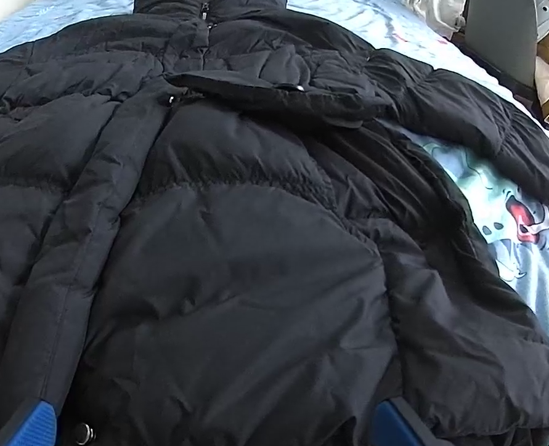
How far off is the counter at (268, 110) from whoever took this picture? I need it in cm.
I can't tell, because I don't see any counter.

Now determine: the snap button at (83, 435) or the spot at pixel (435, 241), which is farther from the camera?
The spot at pixel (435, 241), it's more distant.

